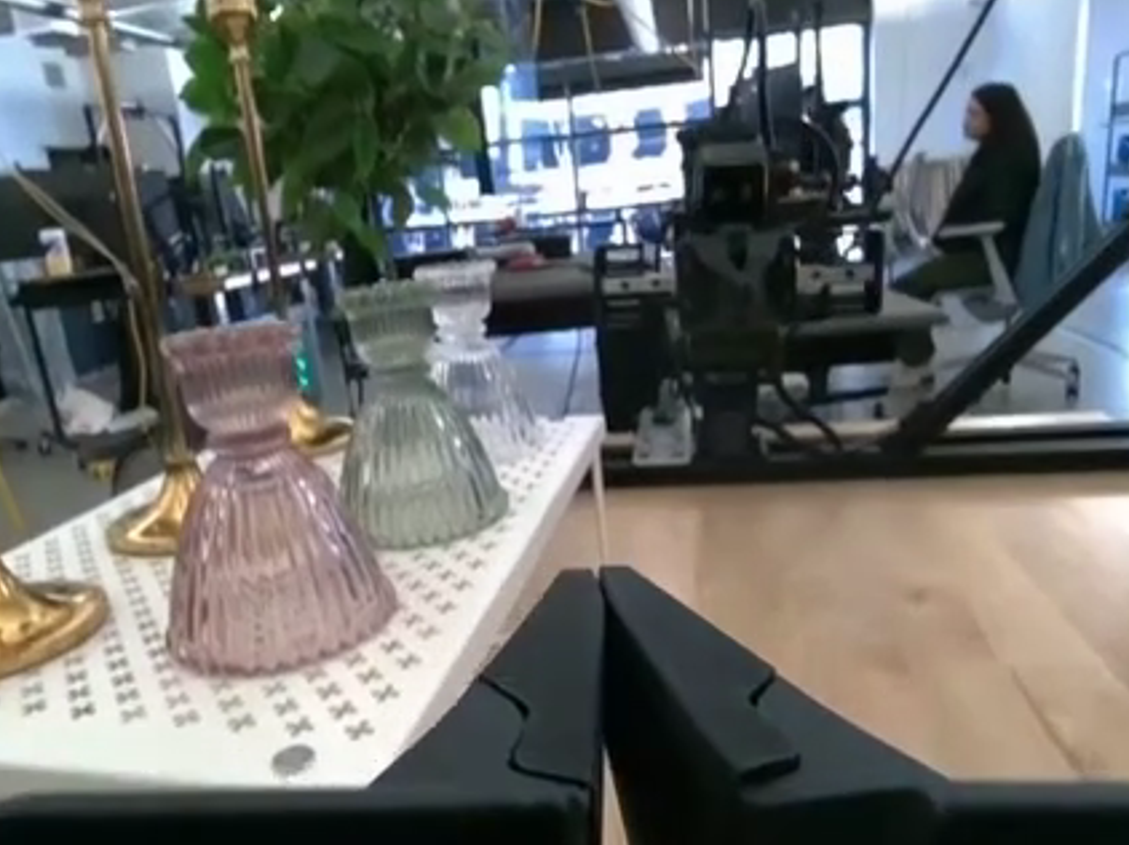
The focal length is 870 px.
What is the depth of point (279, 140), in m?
0.571
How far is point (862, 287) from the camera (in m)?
0.595
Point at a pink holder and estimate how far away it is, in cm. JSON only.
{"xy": [260, 504], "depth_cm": 24.1}
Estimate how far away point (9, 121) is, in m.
4.860
